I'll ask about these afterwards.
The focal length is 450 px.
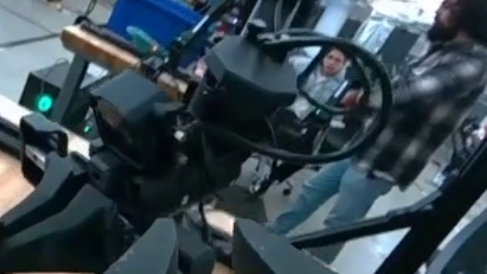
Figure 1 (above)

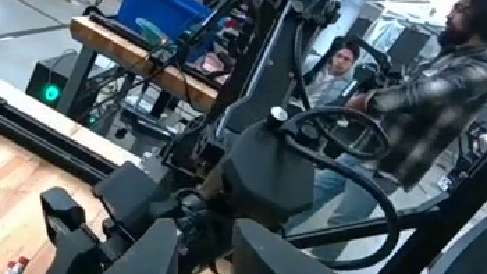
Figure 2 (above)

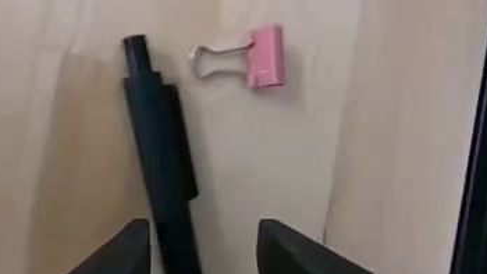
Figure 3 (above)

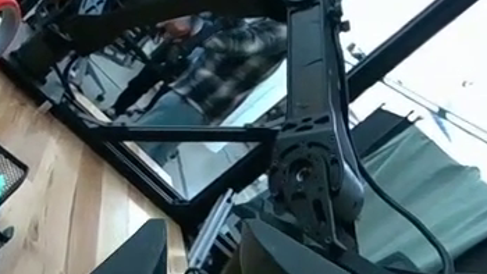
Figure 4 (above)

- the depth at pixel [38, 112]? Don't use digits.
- Two feet
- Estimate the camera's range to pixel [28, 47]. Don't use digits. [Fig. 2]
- Twelve feet
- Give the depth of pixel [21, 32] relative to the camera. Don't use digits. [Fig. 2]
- Thirteen feet
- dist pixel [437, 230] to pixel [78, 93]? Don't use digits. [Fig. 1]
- Five feet
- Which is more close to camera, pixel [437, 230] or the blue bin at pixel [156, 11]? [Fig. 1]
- Pixel [437, 230]
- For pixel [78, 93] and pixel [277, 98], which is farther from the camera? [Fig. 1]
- Pixel [78, 93]
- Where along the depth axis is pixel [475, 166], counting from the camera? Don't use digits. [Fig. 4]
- Nine feet
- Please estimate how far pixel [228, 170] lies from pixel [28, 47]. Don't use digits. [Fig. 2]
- Twelve feet
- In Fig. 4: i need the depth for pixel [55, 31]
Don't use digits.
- Two feet
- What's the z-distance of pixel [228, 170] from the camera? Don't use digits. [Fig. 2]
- One foot
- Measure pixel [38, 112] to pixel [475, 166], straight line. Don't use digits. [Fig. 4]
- Nine feet
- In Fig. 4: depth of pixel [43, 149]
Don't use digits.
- Two feet
